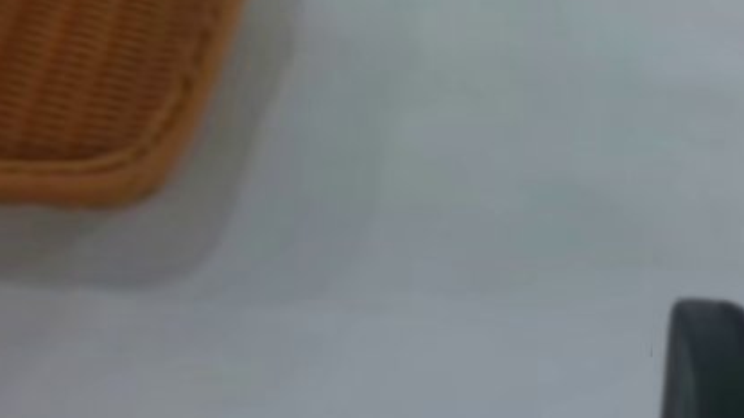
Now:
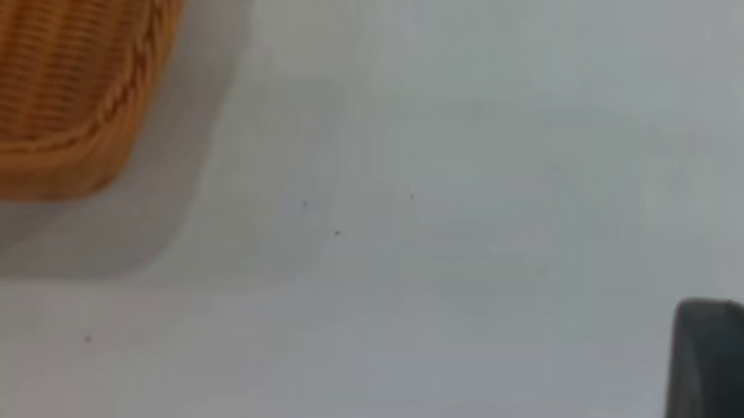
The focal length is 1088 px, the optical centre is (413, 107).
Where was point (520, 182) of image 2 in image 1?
[559, 209]
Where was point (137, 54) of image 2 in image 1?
[185, 77]
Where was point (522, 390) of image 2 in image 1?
out of view
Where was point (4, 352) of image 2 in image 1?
[46, 358]
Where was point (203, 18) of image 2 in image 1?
[251, 29]
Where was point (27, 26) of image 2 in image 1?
[79, 33]
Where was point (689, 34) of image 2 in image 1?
[737, 64]
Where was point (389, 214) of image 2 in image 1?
[427, 236]
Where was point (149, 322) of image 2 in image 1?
[187, 334]
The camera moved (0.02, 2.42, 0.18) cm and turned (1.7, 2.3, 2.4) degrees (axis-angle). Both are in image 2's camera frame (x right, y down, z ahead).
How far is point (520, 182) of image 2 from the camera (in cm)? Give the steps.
In image 1: (559, 209)
Lens distortion: small
With the camera's turn undone = (559, 209) rotated by (-1.7, -2.3, -2.4) degrees = (520, 236)
Shift in y = 236 - 182 = 54 px
Pixels from centre = 236 - 107 = 129 px
Depth = (focal length * move down - pixels from centre * move ahead) / shift = (1088 * 2.42 - 129 * 0.18) / 54 = (2632.96 - 23.22) / 54 = 2609.74 / 54 = 48.3 cm
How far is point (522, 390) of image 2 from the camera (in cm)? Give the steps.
In image 1: out of view, so can't triangulate
Depth by eye: about 43.8 cm
